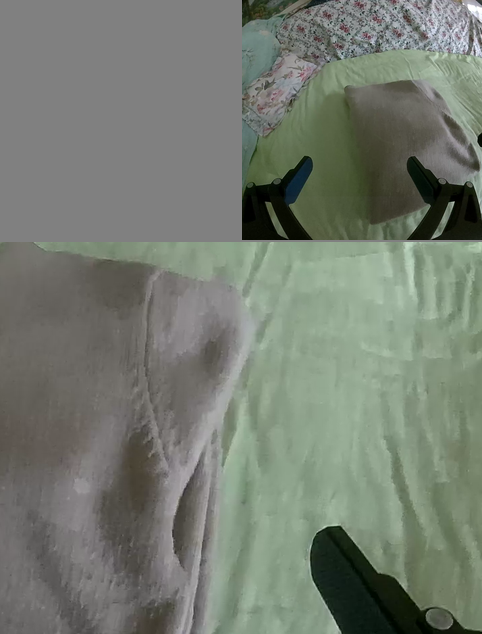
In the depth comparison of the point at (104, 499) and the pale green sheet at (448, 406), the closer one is the point at (104, 499).
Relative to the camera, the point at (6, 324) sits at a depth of 8.6 inches.
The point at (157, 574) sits 6.7 inches from the camera.
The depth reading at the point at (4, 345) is 8.2 inches.
